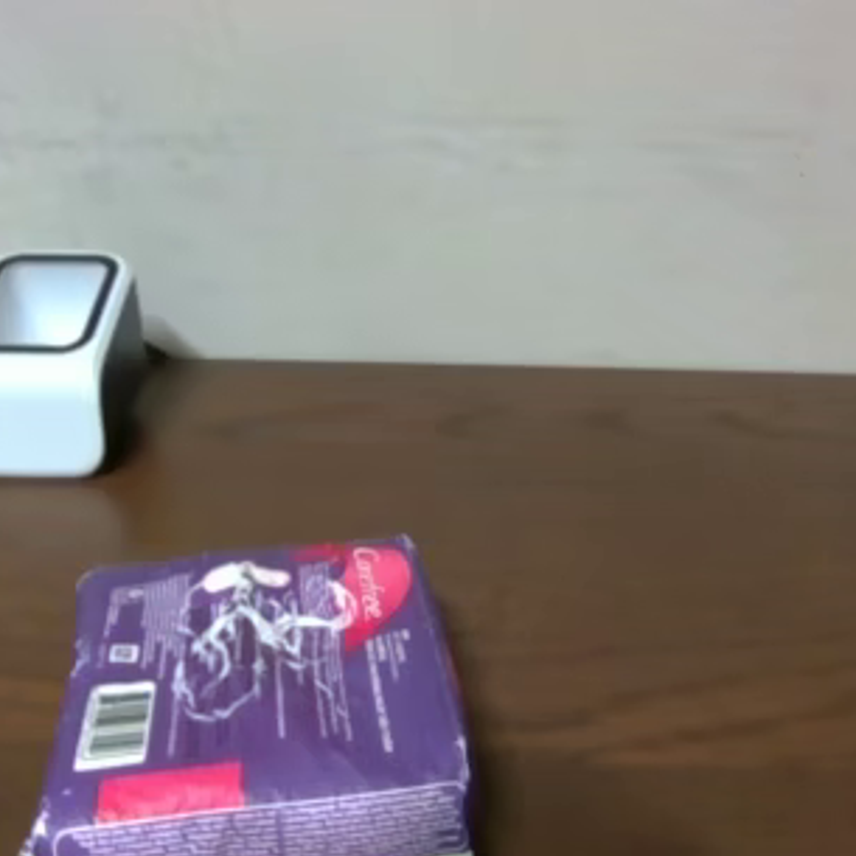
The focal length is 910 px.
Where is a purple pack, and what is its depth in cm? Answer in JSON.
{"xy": [251, 812], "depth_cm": 22.1}
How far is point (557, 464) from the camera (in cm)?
48.9
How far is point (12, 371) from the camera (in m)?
0.44
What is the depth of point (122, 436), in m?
0.51
